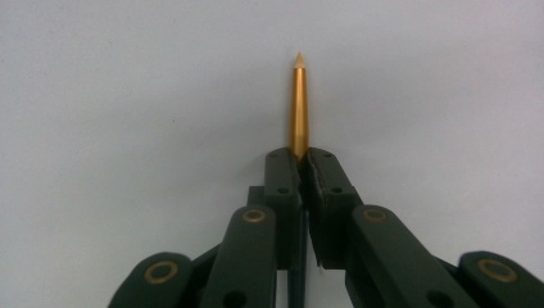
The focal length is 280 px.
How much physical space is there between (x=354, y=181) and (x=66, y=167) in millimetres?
106

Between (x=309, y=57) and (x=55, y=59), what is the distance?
8.5cm

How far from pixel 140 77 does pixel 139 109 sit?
1.1 cm

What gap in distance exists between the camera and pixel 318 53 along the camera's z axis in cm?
9.9

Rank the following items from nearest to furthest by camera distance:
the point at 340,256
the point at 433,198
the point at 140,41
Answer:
the point at 340,256
the point at 140,41
the point at 433,198

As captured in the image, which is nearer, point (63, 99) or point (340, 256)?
point (340, 256)

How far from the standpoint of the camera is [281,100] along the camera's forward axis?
10.0 cm

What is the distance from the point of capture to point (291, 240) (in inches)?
2.73

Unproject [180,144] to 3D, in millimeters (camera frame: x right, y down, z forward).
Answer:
(-33, -4, 100)

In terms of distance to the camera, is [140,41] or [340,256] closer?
[340,256]

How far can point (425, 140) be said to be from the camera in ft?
0.355

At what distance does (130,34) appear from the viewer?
0.092 meters

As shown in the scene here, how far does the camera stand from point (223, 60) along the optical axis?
3.79 inches

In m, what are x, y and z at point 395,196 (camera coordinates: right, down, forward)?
(0.049, 0.017, 0.111)

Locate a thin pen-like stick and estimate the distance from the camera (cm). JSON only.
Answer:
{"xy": [299, 102], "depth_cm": 9.9}

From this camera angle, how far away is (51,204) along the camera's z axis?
0.100 m

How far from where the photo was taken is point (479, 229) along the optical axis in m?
0.118

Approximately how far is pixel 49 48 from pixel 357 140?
0.362ft
